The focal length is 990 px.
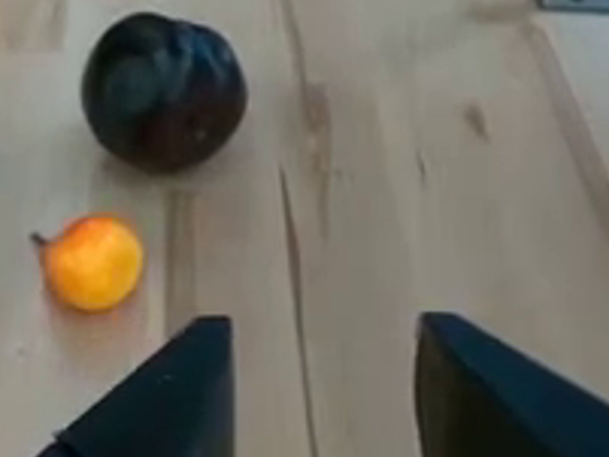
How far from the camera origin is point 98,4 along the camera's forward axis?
44.7cm

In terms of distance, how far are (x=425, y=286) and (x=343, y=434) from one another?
0.070 m

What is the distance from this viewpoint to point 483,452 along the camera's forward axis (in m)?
0.087

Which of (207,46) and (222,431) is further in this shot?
(207,46)

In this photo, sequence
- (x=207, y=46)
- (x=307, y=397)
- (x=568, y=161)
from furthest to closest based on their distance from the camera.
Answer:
1. (x=568, y=161)
2. (x=207, y=46)
3. (x=307, y=397)

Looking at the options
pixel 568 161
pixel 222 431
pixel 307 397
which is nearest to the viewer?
pixel 222 431

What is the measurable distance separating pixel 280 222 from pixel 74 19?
150 millimetres

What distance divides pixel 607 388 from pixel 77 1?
0.283m

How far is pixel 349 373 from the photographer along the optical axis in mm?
324

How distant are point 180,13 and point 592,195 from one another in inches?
7.78

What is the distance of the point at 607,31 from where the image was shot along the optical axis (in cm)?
47.8

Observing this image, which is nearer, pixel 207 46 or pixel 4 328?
pixel 4 328

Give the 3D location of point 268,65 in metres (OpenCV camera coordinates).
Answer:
(-0.017, -0.072, 0.430)

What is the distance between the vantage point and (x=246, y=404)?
0.311 meters

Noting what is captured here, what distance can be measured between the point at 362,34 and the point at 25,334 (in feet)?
0.712

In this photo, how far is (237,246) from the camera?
1.165ft

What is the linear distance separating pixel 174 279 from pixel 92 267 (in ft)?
0.124

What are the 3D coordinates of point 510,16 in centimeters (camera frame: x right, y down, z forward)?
(9.8, -10.2, 47.8)

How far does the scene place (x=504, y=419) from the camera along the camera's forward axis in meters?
0.081

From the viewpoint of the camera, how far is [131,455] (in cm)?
7.1

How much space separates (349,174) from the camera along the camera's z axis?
38.9cm

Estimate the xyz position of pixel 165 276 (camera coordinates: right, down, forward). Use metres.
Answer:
(-0.049, 0.017, 0.341)

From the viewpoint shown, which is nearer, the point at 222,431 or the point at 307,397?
the point at 222,431
